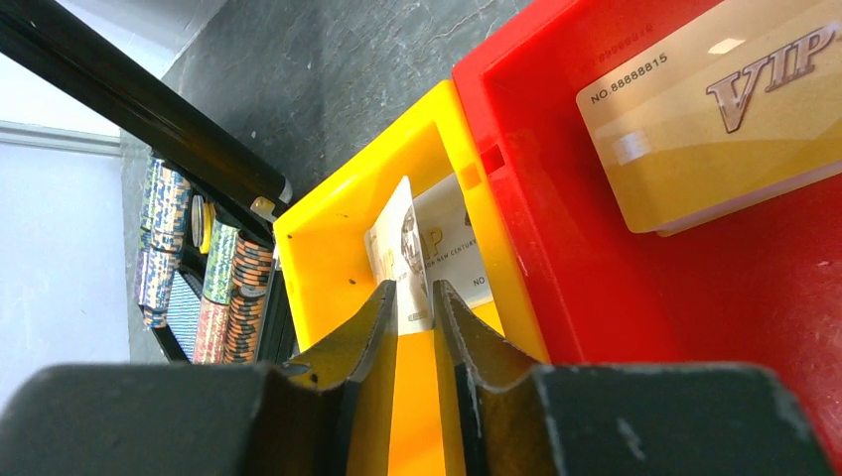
For 'the gripper does not have the tan printed card seen at 711,116 on its ___ side' to be inaccurate in the camera view, which word goes in the blank, right or left?
right
If the gripper swept sideways toward the tan printed card seen at 711,116, which of its sides, right or left, would the gripper reach first, as seen from the camera?
left
